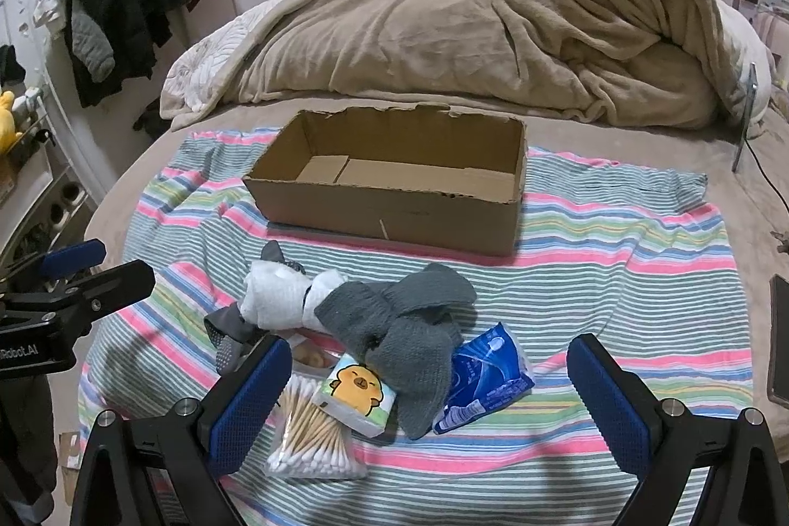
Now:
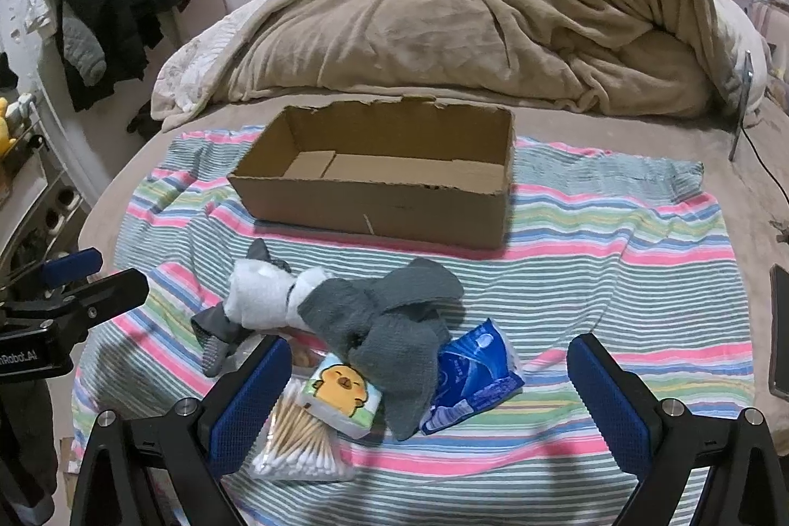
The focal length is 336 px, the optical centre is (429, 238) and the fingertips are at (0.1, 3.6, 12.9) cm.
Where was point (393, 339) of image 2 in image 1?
[410, 341]
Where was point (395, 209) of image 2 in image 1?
[409, 215]
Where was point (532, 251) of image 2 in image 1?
[542, 258]
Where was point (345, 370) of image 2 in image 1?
[361, 371]
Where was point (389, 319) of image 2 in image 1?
[406, 322]
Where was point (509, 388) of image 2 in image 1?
[520, 389]
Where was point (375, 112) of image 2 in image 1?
[389, 118]
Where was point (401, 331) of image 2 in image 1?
[417, 333]
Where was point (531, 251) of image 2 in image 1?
[541, 258]
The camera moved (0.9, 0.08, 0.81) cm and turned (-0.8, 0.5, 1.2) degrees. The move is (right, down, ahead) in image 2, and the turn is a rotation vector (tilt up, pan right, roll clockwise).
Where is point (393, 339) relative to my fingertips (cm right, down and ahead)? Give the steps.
Same point in image 1: (410, 341)
Lens distortion: small
Without the rotation = (410, 341) rotated by (0.8, -0.5, -1.2) degrees = (409, 336)
Disparity in x = 409 - 393 = 16 px
Pixels from centre = 409 - 429 = -20 px
Depth = (focal length * move right - pixels from centre * move ahead) / disparity = (336 * 0.9 - (-20) * 0.81) / 16 = (302.4 - (-16.2)) / 16 = 318.6 / 16 = 19.9 cm
Right of the camera ~ -2.2 cm
Down from the camera ~ 6.2 cm
Offset = (right, down, depth) - fingertips = (-2.2, 6.2, 19.9) - (0.1, 3.6, 12.9) = (-2.3, 2.6, 7.0) cm
Is that point where the fingertips would close? no
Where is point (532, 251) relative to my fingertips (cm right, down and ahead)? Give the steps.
Same point in image 1: (542, 258)
Lens distortion: small
Without the rotation = (542, 258) rotated by (0.8, -0.5, -1.2) degrees = (539, 251)
Disparity in x = 539 - 532 = 7 px, too small to triangulate
Depth ~ 26.4 cm
Right of the camera ~ 8.4 cm
Down from the camera ~ 1.0 cm
Offset = (right, down, depth) - fingertips = (8.4, 1.0, 26.4) - (0.1, 3.6, 12.9) = (8.3, -2.6, 13.5) cm
Is that point where the fingertips would close? no
